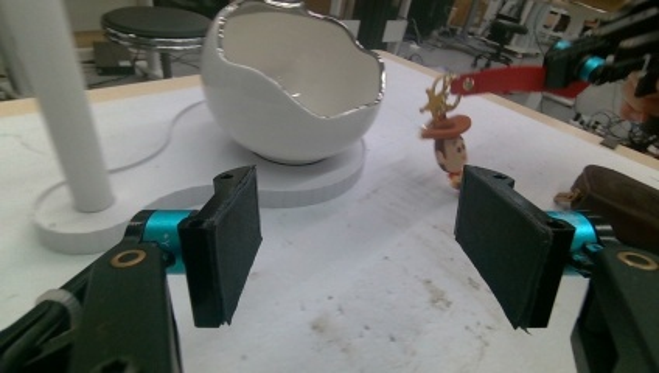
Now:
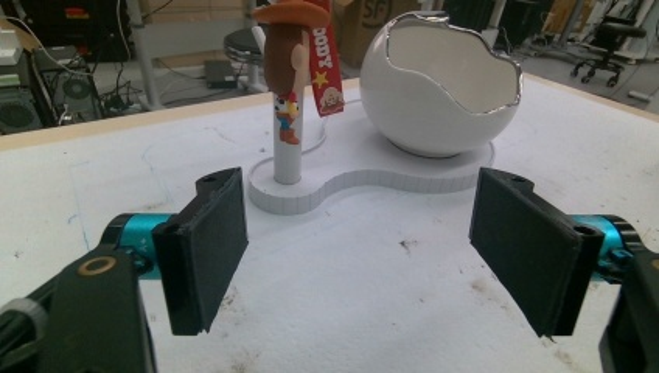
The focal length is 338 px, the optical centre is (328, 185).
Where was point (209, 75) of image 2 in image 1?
[98, 59]
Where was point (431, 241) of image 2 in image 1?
[273, 272]
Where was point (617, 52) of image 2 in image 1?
[507, 46]
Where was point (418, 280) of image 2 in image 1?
[244, 329]
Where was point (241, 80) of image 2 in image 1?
[139, 65]
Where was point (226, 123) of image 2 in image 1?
[39, 127]
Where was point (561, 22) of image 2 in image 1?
[463, 16]
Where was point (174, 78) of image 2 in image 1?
hidden
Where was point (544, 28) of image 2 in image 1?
[449, 21]
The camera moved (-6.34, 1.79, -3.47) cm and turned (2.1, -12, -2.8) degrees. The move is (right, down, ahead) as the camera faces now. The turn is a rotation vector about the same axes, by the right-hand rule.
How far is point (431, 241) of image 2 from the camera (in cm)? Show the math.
Match in image 1: (273, 272)
Lens distortion: small
With the camera's turn undone = (273, 272) rotated by (-2.1, 12, 2.8) degrees = (340, 283)
Disparity in x = 340 - 431 = -91 px
Pixels from centre = 340 - 328 = 12 px
Depth = (focal length * move right - pixels from centre * move ahead) / disparity = (338 * (-6.34) - 12 * (-3.47)) / (-91) = (-2142.92 - (-41.64)) / (-91) = -2101.28 / (-91) = 23.1 cm
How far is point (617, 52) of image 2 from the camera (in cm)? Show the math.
Match in image 1: (507, 46)
Lens distortion: small
With the camera's turn undone = (507, 46) rotated by (-2.1, 12, 2.8) degrees = (615, 52)
Disparity in x = 615 - 617 = -2 px, too small to triangulate
Depth by eye: about 324.7 cm
